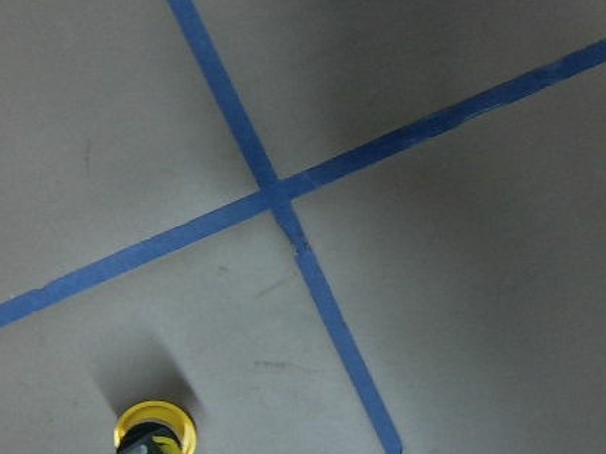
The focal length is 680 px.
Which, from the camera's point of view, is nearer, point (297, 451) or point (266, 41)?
point (266, 41)

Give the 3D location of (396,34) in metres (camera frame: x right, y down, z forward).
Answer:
(0.043, -0.089, 0.314)

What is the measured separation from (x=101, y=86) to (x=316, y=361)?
0.537 ft

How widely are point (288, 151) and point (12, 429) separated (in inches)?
7.57

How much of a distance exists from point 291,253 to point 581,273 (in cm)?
14.7

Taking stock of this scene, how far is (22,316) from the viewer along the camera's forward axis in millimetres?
331

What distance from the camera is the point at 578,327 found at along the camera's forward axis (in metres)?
0.34

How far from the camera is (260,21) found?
0.31m

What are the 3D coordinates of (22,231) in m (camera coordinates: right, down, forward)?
(-0.130, 0.002, 0.325)

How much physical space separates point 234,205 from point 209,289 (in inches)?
1.69

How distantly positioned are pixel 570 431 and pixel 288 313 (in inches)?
6.39

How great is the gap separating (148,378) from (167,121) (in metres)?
0.12

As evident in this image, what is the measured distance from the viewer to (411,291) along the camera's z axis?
13.08 inches

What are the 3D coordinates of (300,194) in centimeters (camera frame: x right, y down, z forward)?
(-0.1, -1.5, 32.5)

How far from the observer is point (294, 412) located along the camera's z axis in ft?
1.12

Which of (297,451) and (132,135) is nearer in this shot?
(132,135)

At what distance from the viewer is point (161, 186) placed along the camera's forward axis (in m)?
0.32

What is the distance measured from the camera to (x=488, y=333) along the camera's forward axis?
33.6cm

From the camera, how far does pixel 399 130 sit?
12.63 inches

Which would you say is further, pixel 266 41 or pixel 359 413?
pixel 359 413

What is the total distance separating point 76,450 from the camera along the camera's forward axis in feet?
1.12
